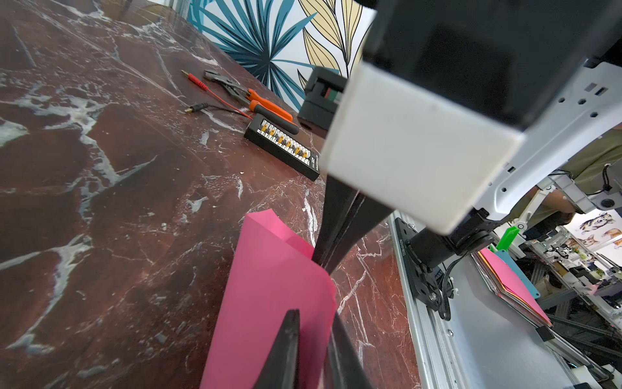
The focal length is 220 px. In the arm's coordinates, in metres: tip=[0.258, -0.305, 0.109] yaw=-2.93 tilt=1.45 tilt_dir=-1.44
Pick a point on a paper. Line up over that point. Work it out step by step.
Paper: at (249, 327)
Spot straight below the gripper: (310, 316)
Gap right in the picture ≈ -0.013 m
Gap up in the picture ≈ 0.008 m, ignoring height (the point only appears below the landing spot because of the viewpoint)
Picture right, in the arm's axes = (cos(yaw), sin(yaw)) = (cos(-2.93), sin(-2.93)) = (-0.978, -0.210)
Picture up, in the arm's axes = (-sin(yaw), cos(yaw)) = (0.210, -0.978)
Move = gap right × picture right + gap up × picture up = -0.013 × (-0.978, -0.210) + 0.008 × (0.210, -0.978) = (0.014, -0.005) m
Goal = tip + move = (0.258, -0.305) + (0.014, -0.005) = (0.272, -0.310) m
Distance to move = √(0.014² + (-0.005)²) = 0.015 m
Lined up before moving (within 0.02 m)? 0.015 < 0.02, so yes
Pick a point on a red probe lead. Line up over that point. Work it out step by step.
Red probe lead: at (193, 78)
Spot straight below the gripper: (310, 316)
Gap right in the picture ≈ -0.184 m
Gap up in the picture ≈ 0.362 m
Picture right, in the arm's axes = (cos(yaw), sin(yaw)) = (cos(-2.93), sin(-2.93)) = (-0.978, -0.210)
Picture up, in the arm's axes = (-sin(yaw), cos(yaw)) = (0.210, -0.978)
Move = gap right × picture right + gap up × picture up = -0.184 × (-0.978, -0.210) + 0.362 × (0.210, -0.978) = (0.256, -0.315) m
Goal = tip + move = (0.258, -0.305) + (0.256, -0.315) = (0.514, -0.620) m
Distance to move = √(0.256² + (-0.315)²) = 0.406 m
Lined up before moving (within 0.02 m)? 0.406 ≥ 0.02, so no
